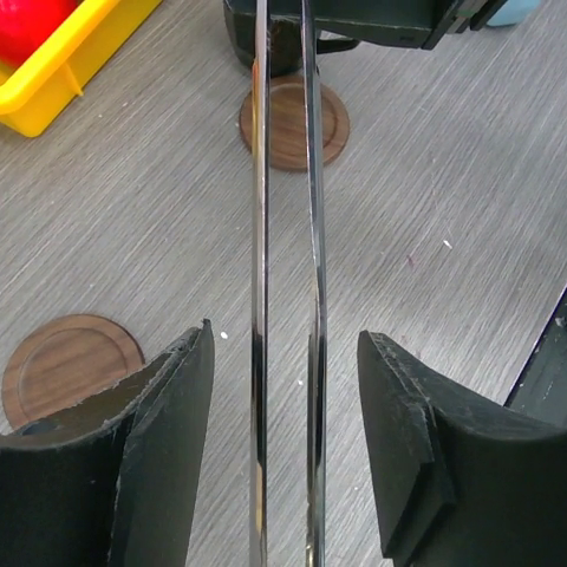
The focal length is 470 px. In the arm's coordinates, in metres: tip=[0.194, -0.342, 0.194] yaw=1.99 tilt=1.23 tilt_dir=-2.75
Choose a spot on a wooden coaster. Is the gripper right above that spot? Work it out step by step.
Wooden coaster: at (76, 357)
Spot straight below the gripper: (267, 402)
Gap right in the picture ≈ -0.127 m
Gap up in the picture ≈ 0.026 m
Picture right, in the arm's axes = (cos(yaw), sin(yaw)) = (cos(1.99), sin(1.99)) = (-0.407, 0.913)
Picture up, in the arm's axes = (-sin(yaw), cos(yaw)) = (-0.913, -0.407)
Move = gap right * picture right + gap up * picture up = -0.127 * (-0.407, 0.913) + 0.026 * (-0.913, -0.407) = (0.028, -0.127) m
New position = tip + move = (0.194, -0.342) + (0.028, -0.127) = (0.222, -0.469) m
Length of the move = sqrt(0.028^2 + (-0.127)^2) = 0.130 m
Lined up (within 0.02 m)? 0.130 >= 0.02, so no
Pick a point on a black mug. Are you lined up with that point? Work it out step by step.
Black mug: at (286, 44)
Spot straight below the gripper: (267, 402)
Gap right in the picture ≈ 0.006 m
Gap up in the picture ≈ 0.259 m
Picture right, in the arm's axes = (cos(yaw), sin(yaw)) = (cos(1.99), sin(1.99)) = (-0.407, 0.913)
Picture up, in the arm's axes = (-sin(yaw), cos(yaw)) = (-0.913, -0.407)
Move = gap right * picture right + gap up * picture up = 0.006 * (-0.407, 0.913) + 0.259 * (-0.913, -0.407) = (-0.239, -0.100) m
New position = tip + move = (0.194, -0.342) + (-0.239, -0.100) = (-0.045, -0.442) m
Length of the move = sqrt((-0.239)^2 + (-0.100)^2) = 0.259 m
Lined up (within 0.02 m)? 0.259 >= 0.02, so no
